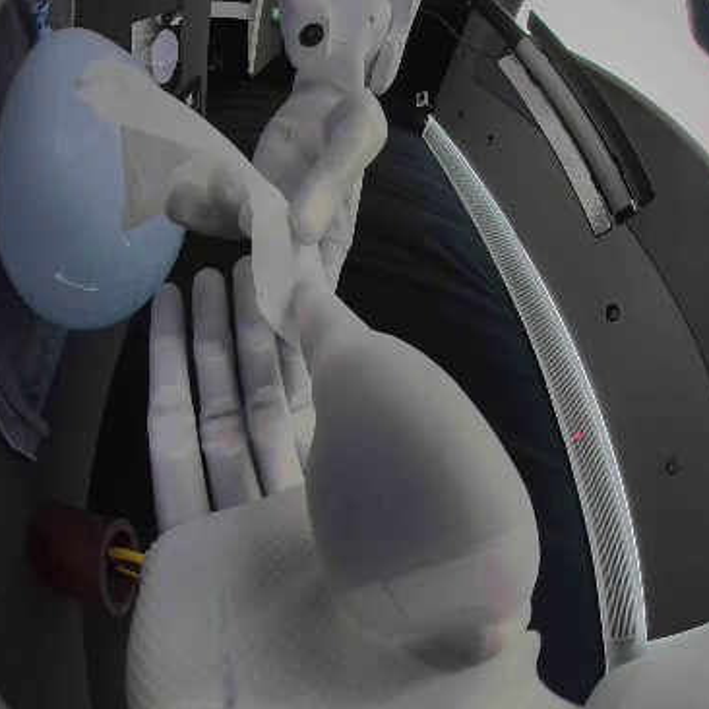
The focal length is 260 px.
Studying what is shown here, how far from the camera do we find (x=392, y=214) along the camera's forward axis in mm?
1335

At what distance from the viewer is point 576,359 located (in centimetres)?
108.0

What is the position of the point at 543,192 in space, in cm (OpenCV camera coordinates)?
(117.2, -80.4, 123.8)

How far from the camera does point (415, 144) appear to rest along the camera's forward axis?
2108mm

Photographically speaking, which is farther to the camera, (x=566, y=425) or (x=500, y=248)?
(x=500, y=248)

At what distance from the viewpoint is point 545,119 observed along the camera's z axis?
0.344 meters

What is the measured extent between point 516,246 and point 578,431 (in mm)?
973

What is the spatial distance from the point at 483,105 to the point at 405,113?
88.7cm

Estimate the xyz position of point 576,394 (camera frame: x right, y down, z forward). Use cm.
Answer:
(115.1, 16.6, 104.9)

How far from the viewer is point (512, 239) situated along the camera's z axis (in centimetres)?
145.6

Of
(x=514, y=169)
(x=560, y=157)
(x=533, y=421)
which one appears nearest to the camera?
(x=560, y=157)

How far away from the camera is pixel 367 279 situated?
1.028 metres

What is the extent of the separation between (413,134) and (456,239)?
1.450 meters

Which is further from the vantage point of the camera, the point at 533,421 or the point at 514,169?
the point at 514,169

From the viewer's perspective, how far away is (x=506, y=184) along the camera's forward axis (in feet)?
4.877

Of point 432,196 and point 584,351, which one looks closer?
point 584,351

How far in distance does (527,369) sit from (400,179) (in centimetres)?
124.7

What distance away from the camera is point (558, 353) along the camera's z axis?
115.5 cm

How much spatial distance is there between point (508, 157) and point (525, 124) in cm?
23.4

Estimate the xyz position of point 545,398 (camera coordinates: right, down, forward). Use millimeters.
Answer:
(987, 181, 1121)

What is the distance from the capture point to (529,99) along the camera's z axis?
354 millimetres

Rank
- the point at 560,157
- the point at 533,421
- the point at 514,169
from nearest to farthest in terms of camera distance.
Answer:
the point at 560,157, the point at 533,421, the point at 514,169

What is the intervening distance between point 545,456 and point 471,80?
241.7cm
